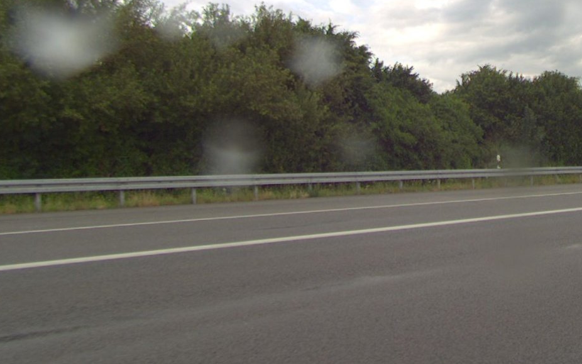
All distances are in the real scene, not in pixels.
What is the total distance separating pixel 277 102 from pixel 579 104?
25.9 m

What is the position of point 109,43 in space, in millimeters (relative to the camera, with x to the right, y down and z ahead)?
(-6758, -5075, 24663)

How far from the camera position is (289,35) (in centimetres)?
3187

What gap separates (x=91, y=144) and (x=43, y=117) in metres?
2.97

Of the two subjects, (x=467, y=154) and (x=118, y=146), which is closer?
(x=118, y=146)

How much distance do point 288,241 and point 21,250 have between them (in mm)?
3800

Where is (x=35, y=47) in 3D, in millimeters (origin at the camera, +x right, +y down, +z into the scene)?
(-8522, -4427, 22533)

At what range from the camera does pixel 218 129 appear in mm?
27829

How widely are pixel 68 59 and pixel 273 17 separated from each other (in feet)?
39.1

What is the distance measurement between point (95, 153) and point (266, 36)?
10618 millimetres

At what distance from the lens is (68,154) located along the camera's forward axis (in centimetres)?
2588

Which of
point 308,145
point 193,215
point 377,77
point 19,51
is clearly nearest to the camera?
point 193,215

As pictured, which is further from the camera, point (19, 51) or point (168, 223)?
point (19, 51)

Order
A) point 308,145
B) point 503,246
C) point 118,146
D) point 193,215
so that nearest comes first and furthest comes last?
point 503,246 < point 193,215 < point 118,146 < point 308,145

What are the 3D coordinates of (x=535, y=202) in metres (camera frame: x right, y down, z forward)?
(6.70, 0.57, 16.42)

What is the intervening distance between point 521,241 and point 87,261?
251 inches

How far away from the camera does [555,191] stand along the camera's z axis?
20525 mm

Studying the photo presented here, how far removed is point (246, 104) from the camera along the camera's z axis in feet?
90.3

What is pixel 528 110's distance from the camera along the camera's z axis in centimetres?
4035

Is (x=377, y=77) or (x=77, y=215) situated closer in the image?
(x=77, y=215)

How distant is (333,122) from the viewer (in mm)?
32734

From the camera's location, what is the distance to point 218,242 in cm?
1001

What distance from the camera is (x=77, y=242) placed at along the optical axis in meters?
10.4
